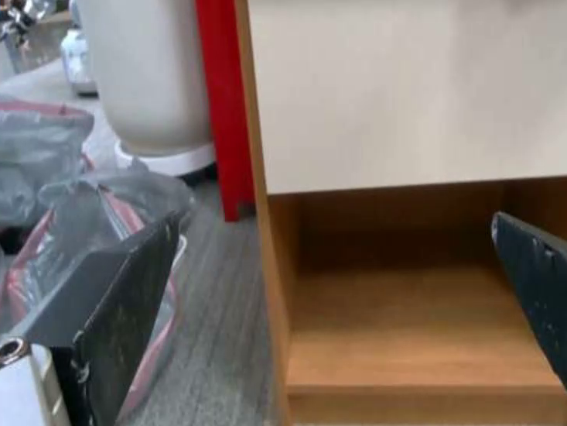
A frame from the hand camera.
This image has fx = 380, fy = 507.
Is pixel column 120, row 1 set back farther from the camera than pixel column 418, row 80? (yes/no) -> yes
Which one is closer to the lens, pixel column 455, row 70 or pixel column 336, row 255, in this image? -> pixel column 455, row 70
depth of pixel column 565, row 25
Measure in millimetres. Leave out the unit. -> 287
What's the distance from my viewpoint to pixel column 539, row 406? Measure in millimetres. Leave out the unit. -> 441
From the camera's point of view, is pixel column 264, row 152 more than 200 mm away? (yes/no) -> yes
